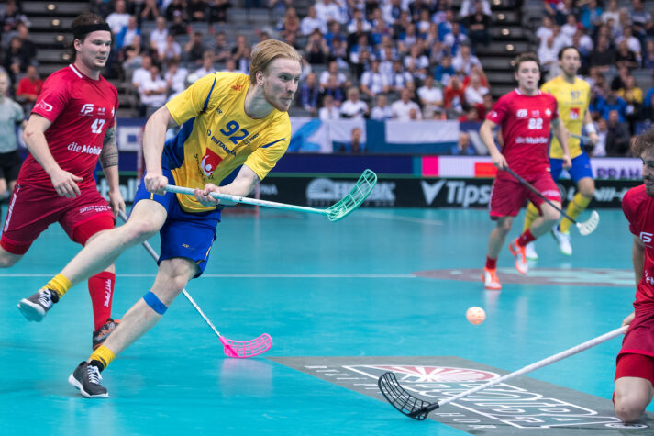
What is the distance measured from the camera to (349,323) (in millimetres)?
17982

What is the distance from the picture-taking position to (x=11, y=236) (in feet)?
49.0

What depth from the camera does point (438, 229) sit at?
35258 millimetres

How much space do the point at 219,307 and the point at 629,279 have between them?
6272mm

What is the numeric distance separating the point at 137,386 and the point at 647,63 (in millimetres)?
37518

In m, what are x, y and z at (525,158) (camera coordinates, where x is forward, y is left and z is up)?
(23.21, -1.85, 0.56)

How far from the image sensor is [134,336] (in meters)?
12.7

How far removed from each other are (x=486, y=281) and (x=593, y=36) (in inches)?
1163

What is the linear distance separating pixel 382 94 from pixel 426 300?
78.2 feet

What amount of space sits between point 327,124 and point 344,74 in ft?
10.6

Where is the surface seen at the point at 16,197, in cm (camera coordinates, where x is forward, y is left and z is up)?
(1494, 187, 12)

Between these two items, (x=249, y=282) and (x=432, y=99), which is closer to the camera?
(x=249, y=282)

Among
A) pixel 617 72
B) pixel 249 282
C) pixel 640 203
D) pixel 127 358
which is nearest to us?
pixel 640 203

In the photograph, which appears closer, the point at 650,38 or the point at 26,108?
the point at 26,108

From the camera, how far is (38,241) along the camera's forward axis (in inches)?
1162

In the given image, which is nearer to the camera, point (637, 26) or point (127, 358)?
point (127, 358)

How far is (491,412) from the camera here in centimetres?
1224

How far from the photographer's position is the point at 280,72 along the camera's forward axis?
12125 millimetres

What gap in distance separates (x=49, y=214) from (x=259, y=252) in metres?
13.3

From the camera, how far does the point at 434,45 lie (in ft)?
158

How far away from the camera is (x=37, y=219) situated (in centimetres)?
1483

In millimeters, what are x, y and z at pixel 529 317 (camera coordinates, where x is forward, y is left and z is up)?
(18852, -1540, -752)

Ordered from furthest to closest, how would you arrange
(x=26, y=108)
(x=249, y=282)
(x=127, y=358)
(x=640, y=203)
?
(x=26, y=108) → (x=249, y=282) → (x=127, y=358) → (x=640, y=203)
